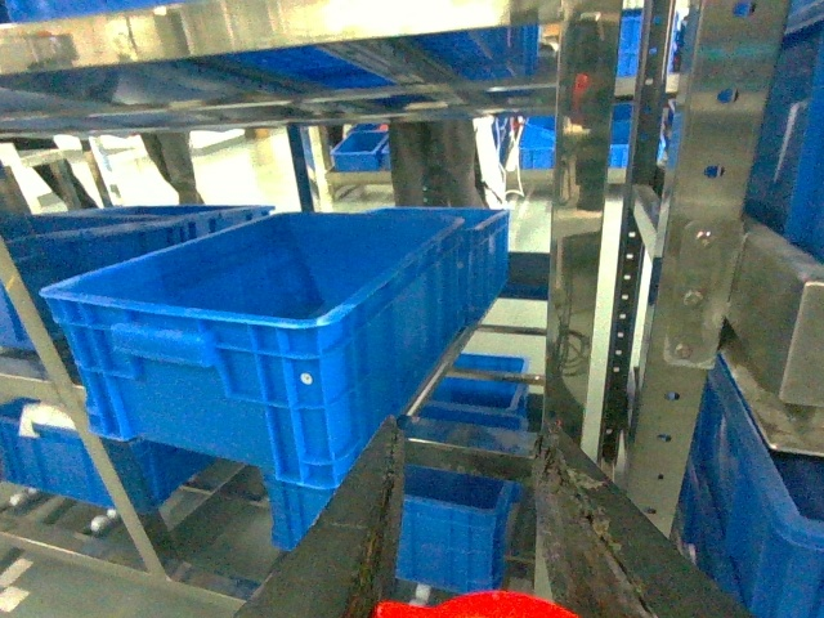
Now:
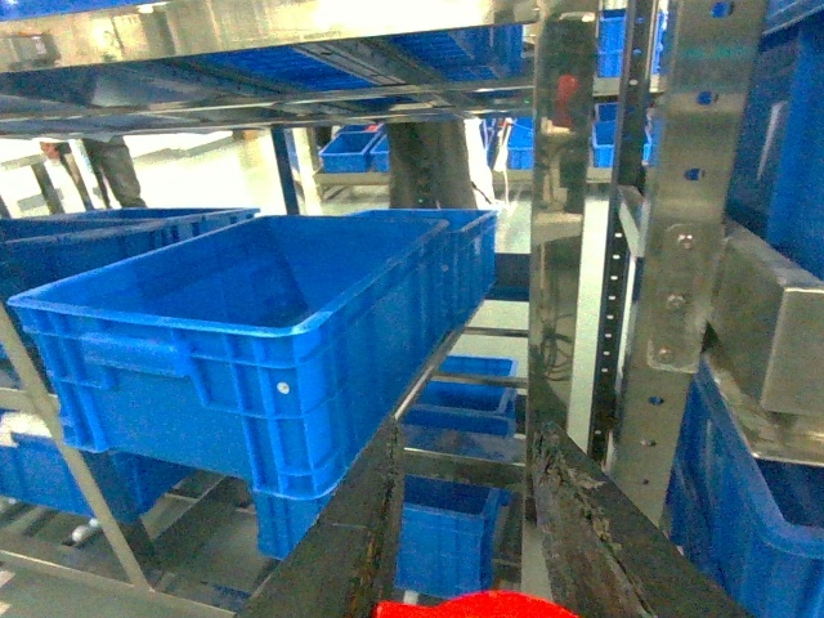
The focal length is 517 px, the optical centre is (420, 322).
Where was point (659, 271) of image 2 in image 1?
[677, 268]
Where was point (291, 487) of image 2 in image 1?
[312, 476]
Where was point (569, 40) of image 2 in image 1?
[592, 39]
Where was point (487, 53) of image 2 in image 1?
[504, 53]
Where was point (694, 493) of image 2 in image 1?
[707, 489]
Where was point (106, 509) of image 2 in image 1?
[125, 498]
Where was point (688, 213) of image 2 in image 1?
[706, 210]
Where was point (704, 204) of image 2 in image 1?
[723, 201]
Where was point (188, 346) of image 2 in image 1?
[214, 337]
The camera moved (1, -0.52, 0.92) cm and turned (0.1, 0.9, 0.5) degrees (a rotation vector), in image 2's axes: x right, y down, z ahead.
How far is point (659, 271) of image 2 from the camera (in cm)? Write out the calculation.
In image 1: (677, 268)
Lens distortion: small
Corrected for the turn = (677, 268) rotated by (-0.1, -0.9, -0.5) degrees = (666, 267)
Shift in x = 666 - 659 = 7 px, too small to triangulate
Depth: about 40.6 cm
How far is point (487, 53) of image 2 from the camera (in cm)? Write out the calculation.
In image 1: (504, 53)
Lens distortion: small
Corrected for the turn = (504, 53) rotated by (-0.1, -0.9, -0.5) degrees = (493, 54)
Shift in x = 493 - 487 = 6 px, too small to triangulate
Depth: about 65.1 cm
